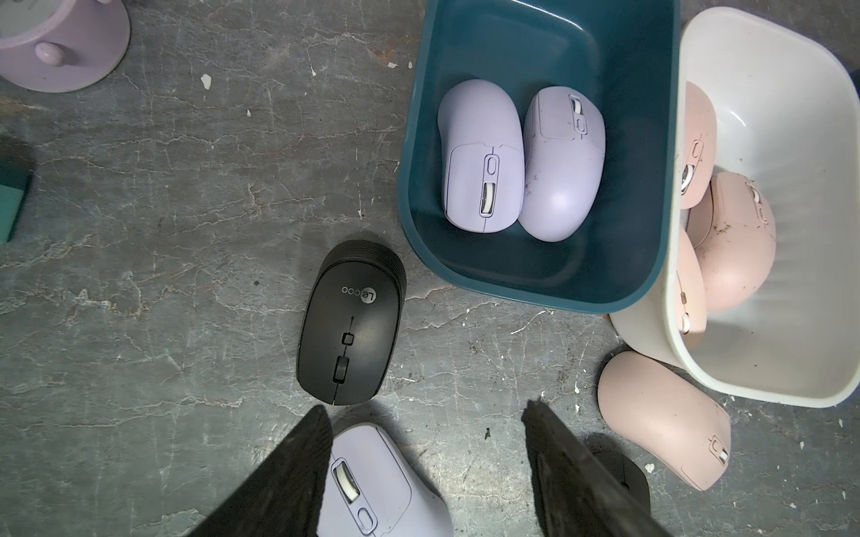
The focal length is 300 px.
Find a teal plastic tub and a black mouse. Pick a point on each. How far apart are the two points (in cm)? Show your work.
Teal plastic tub: at (598, 47), depth ~ 25.5 cm
Black mouse: at (350, 323), depth ~ 18.2 cm
Difference across the image ~ 28.0 cm
Depth difference = 25.5 - 18.2 = 7.3 cm
Straight-line distance = sqrt(difference across the image**2 + depth difference**2) = sqrt(28.0**2 + 7.3**2) = 28.9 cm
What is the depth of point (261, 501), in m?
0.062
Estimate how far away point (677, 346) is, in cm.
17.6
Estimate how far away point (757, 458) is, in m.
0.253
